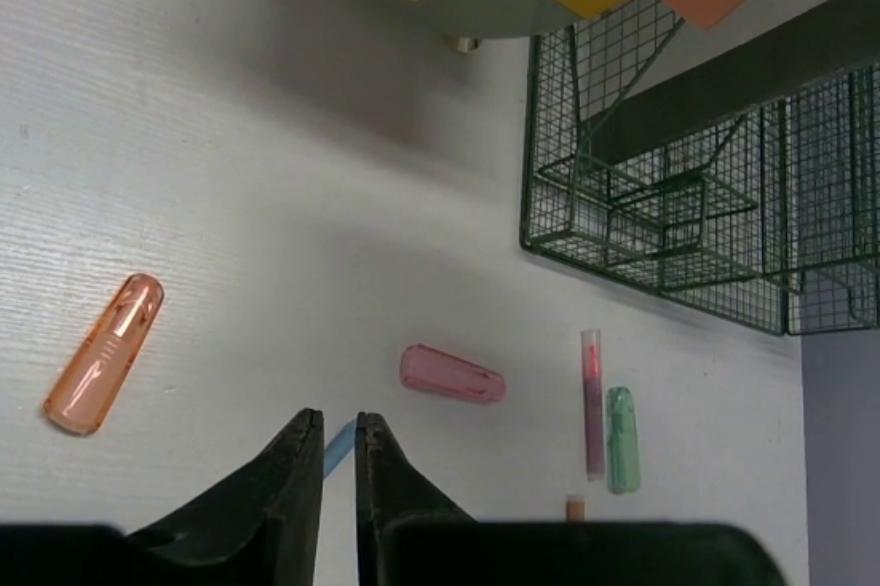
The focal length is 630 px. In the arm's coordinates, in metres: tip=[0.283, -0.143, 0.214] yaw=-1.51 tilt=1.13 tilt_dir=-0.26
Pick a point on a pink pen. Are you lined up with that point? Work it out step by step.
Pink pen: pixel (591, 336)
Spot straight below the gripper: (132, 435)
Error right in the picture ≈ 0.347 m
Error up in the picture ≈ 0.083 m
Picture right, in the arm's axes = (cos(yaw), sin(yaw)) = (cos(-1.51), sin(-1.51)) = (0.061, -0.998)
Picture up, in the arm's axes = (-sin(yaw), cos(yaw)) = (0.998, 0.061)
Move = error right · picture right + error up · picture up = 0.347 · (0.061, -0.998) + 0.083 · (0.998, 0.061) = (0.104, -0.341) m
New position = tip + move = (0.283, -0.143) + (0.104, -0.341) = (0.387, -0.484) m
Length of the move = √(0.104² + (-0.341)²) = 0.357 m
Lined up (within 0.02 m)? 0.357 ≥ 0.02, so no
